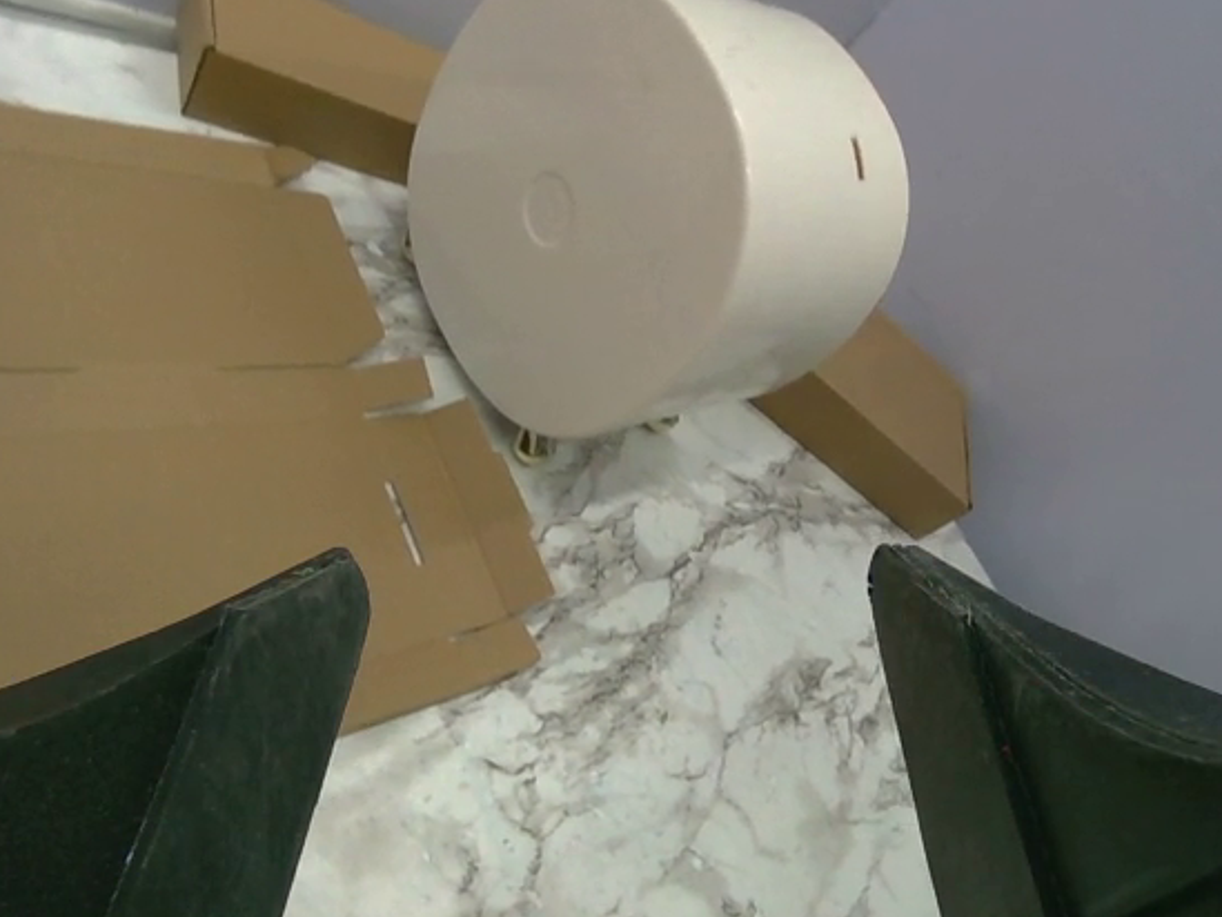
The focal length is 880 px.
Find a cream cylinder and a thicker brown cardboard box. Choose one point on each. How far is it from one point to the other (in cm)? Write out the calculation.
Cream cylinder: pixel (659, 183), depth ≈ 39.9 cm
Thicker brown cardboard box: pixel (159, 439), depth ≈ 39.2 cm
Difference in the image plane ≈ 25.5 cm
Depth difference = 39.9 − 39.2 = 0.7 cm
Total distance = √(difference in the image plane² + depth difference²) = √(25.5² + 0.7²) = 25.5 cm
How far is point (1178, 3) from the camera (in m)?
0.721
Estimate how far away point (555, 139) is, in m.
0.433
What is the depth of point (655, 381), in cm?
42.5
